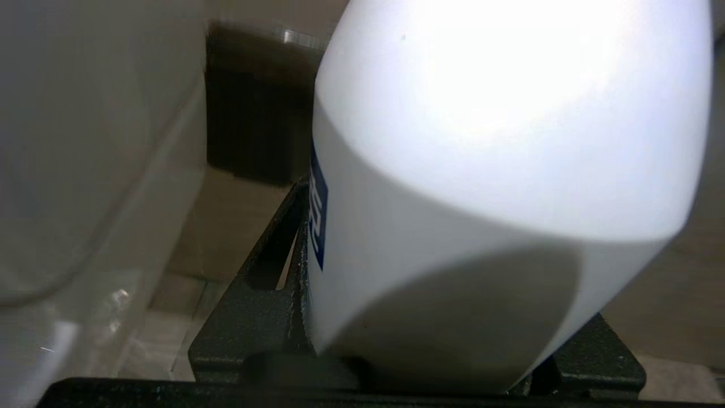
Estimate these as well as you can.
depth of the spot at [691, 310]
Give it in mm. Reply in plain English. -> Depth: 607 mm.
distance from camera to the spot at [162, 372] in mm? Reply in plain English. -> It's roughly 496 mm from the lens.
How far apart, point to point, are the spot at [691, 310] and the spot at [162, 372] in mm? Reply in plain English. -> It comes to 842 mm.
